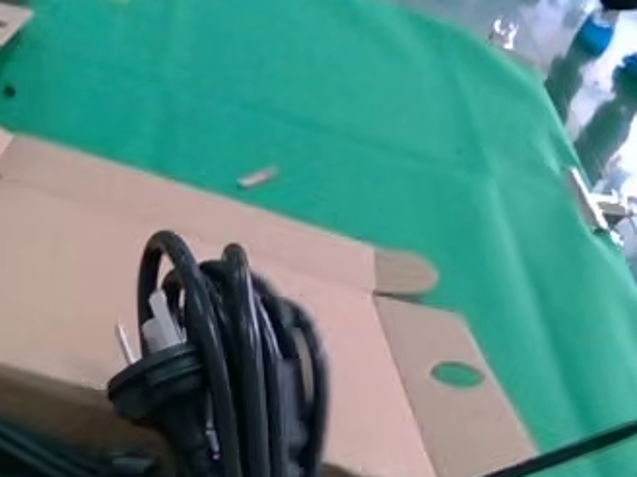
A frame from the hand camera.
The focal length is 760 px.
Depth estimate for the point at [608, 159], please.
From the viewpoint of this photo, the point at [608, 159] is 2694 millimeters away.
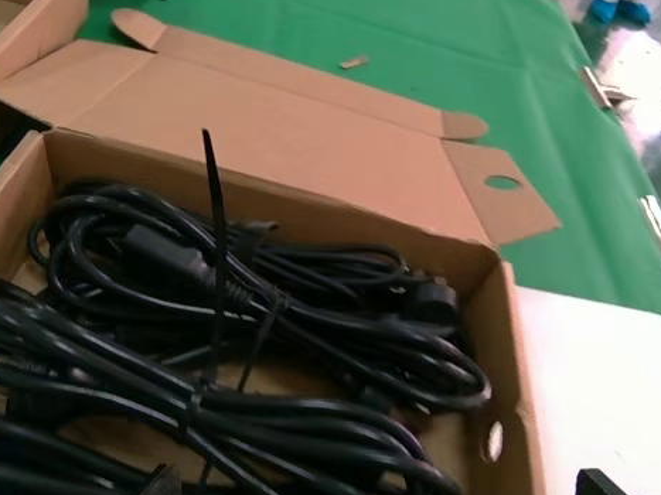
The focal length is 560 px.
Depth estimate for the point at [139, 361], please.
From the viewpoint of this photo, the point at [139, 361] is 201 millimeters away.
